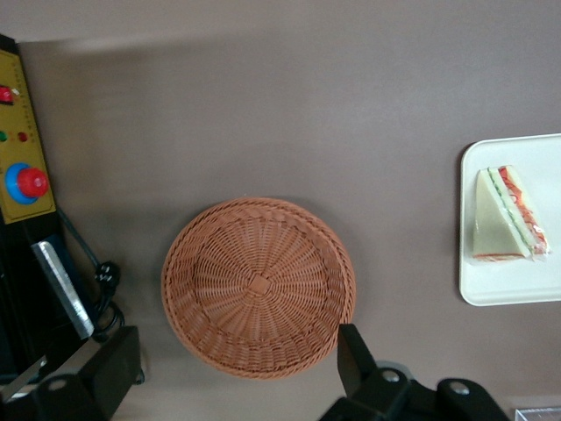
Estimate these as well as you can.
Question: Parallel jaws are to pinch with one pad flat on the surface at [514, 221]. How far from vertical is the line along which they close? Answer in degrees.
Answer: 47

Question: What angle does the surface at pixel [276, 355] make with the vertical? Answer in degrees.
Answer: 37

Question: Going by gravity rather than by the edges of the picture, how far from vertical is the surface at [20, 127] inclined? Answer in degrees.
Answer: 4

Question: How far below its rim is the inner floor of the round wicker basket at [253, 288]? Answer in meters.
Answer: 0.04

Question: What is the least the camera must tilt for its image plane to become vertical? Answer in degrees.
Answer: 79

